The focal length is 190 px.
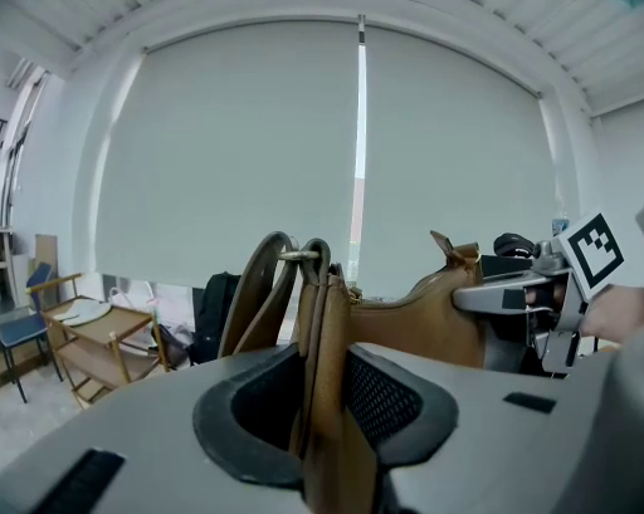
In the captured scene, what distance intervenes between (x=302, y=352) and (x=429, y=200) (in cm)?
102.9

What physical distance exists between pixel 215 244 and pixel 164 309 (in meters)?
0.555

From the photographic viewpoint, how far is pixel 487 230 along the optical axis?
36.23 inches

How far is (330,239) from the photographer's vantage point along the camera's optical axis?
932 millimetres

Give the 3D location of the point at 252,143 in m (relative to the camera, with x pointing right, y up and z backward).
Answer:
(-0.355, 0.574, -0.841)

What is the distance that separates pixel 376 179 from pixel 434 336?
85.3 cm

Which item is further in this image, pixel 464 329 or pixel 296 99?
pixel 296 99

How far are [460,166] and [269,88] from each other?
1153mm

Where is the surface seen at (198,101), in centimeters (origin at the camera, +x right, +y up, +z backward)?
(-71.9, 89.7, -78.3)

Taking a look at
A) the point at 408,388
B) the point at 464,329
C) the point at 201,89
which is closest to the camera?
the point at 408,388

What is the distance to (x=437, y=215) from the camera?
89.4cm

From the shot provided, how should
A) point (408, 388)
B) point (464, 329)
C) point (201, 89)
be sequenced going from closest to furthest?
point (408, 388)
point (464, 329)
point (201, 89)

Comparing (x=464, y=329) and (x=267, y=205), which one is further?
(x=267, y=205)

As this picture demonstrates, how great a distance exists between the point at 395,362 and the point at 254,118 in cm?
113.9

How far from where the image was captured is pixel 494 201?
903 millimetres

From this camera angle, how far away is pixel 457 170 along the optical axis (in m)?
0.871

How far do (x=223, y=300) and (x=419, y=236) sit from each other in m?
1.007

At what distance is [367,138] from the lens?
841 millimetres

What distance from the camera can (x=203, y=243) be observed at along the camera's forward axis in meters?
0.885

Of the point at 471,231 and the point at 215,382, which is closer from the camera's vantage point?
the point at 215,382

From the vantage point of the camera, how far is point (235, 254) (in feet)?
2.967

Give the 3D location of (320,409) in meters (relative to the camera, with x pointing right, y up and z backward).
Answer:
(-0.001, -0.083, -0.088)

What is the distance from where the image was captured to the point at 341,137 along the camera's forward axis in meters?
0.857
